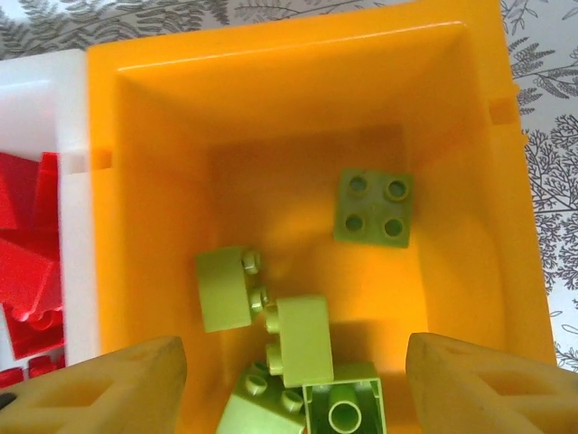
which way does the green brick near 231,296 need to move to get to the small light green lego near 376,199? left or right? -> right
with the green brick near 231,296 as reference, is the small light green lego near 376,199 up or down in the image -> up
